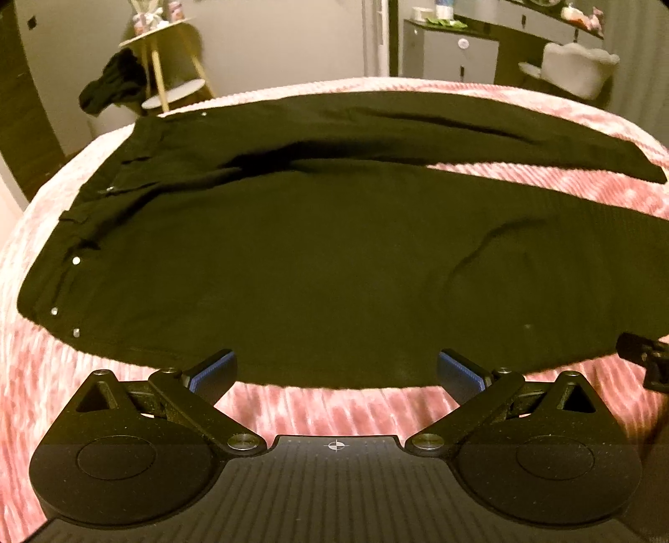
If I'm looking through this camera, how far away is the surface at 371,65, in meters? That's 1.690 meters.
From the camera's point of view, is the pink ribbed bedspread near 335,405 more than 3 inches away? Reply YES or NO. YES
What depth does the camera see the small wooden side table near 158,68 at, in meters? Maybe 1.173 meters.
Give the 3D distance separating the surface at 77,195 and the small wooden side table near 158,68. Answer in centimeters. Close to 137.5 centimeters.
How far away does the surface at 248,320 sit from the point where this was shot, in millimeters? 253 millimeters or so.
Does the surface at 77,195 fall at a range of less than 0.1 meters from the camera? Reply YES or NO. NO
